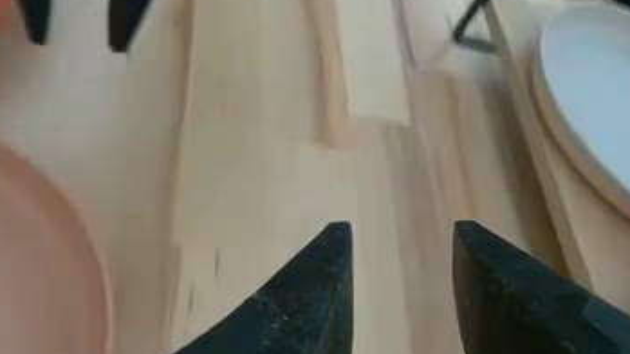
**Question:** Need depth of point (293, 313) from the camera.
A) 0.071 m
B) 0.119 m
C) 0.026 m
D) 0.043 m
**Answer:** A

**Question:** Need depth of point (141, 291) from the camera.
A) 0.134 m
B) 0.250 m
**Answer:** B

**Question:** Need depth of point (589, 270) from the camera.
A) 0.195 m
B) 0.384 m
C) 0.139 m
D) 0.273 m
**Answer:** D

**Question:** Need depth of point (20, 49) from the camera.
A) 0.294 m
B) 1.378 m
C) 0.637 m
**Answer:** A

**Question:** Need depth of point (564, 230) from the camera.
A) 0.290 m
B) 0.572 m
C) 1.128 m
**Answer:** A

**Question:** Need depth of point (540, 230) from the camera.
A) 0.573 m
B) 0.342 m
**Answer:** B

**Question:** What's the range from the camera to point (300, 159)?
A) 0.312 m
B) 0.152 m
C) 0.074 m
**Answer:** A

